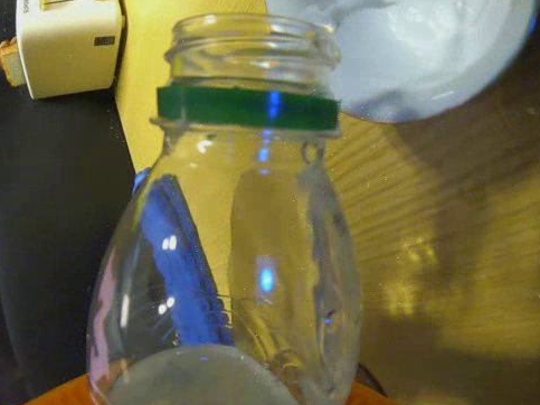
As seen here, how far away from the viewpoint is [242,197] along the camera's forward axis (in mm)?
72

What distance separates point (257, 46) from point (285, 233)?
0.046 metres

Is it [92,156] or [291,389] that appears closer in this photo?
[291,389]

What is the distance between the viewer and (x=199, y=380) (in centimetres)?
6.7

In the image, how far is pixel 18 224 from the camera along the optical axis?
412 millimetres

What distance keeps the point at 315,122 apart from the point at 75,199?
495 millimetres

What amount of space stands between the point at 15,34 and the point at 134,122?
0.984 feet

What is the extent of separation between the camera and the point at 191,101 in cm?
6.9

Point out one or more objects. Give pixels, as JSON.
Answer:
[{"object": "clear water bottle", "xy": [228, 282]}]

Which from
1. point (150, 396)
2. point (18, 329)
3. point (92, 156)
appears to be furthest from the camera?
point (92, 156)

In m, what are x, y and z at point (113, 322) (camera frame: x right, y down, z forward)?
(-0.034, 0.031, 0.070)

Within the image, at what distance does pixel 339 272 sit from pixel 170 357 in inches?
1.67

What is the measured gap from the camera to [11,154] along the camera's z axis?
0.445m

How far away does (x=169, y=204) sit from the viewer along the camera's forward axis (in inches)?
2.80

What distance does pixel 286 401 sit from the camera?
0.070m

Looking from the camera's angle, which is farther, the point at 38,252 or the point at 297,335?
the point at 38,252

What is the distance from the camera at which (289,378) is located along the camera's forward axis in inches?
2.78

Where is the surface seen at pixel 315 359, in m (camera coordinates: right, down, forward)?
(0.012, 0.040, 0.074)
